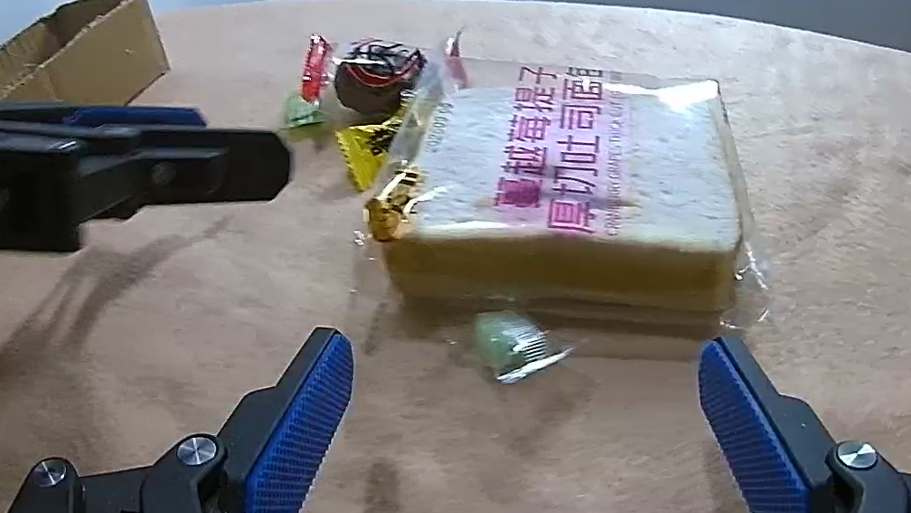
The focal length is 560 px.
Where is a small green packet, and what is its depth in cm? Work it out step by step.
Pixel: (514, 342)
Edges: (506, 312), (535, 373)
Size in pixels = √((535 − 506)² + (373 − 312)²) = 68 px
True size ≈ 1.9 cm
Distance = focal length × true size ÷ size in pixels = 560 × 1.9 ÷ 68 = 15.6 cm
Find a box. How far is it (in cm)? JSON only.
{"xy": [67, 57], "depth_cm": 24.6}
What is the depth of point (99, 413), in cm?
13.6
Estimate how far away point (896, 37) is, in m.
0.631
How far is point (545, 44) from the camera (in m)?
0.303
